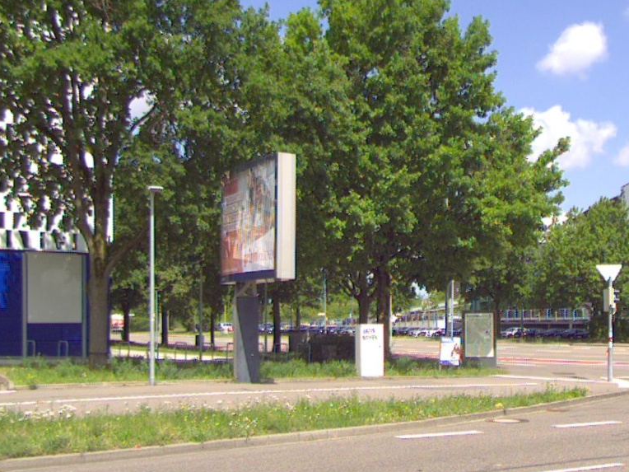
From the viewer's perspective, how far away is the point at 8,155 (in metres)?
29.2

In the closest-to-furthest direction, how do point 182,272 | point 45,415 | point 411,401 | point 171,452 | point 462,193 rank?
point 171,452 < point 45,415 < point 411,401 < point 462,193 < point 182,272

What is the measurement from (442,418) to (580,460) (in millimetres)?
4607

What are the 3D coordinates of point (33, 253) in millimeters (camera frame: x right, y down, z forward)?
(-10373, 658, 30756)

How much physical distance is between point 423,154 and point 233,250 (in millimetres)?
9942

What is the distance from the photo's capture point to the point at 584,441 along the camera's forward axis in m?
10.2

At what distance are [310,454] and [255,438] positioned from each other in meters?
1.60

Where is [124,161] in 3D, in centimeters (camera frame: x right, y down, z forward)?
(-531, -198, 2343)

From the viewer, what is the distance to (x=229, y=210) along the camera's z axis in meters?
21.6

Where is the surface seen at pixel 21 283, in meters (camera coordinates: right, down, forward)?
(-10.72, 1.71, 30.44)

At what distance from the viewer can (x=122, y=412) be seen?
12.7 meters

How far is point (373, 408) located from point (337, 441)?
2.68 metres

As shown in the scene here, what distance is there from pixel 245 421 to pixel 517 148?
23614 millimetres

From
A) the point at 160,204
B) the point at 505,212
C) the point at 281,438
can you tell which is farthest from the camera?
the point at 505,212

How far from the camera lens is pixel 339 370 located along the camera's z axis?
22.4m

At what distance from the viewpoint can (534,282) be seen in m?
72.7

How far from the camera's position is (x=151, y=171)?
76.3ft

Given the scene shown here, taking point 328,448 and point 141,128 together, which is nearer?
point 328,448

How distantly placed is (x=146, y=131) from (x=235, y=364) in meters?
7.24

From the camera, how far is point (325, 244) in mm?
30753

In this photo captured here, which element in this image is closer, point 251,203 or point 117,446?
point 117,446

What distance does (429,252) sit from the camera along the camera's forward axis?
101ft

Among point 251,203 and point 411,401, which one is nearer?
point 411,401
